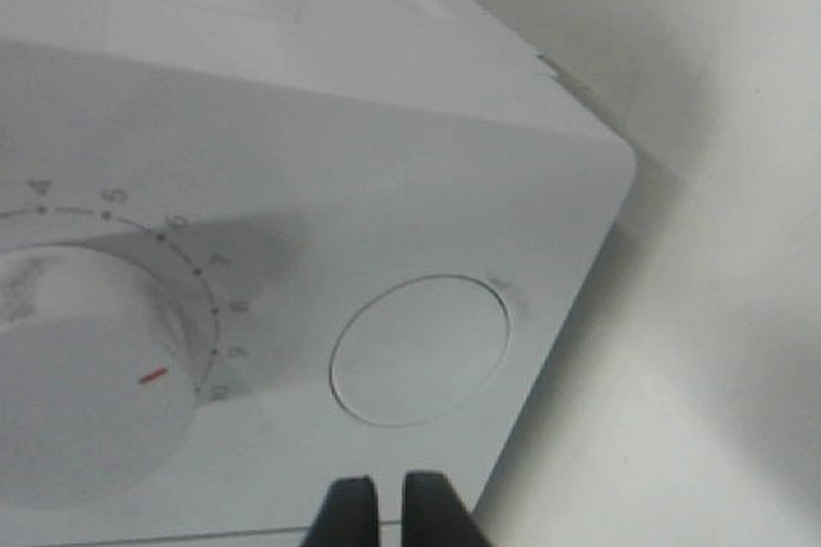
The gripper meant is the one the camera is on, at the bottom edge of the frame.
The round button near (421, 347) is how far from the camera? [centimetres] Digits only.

16.0

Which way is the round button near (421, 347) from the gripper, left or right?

right

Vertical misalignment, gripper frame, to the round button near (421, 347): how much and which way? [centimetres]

up 0.9

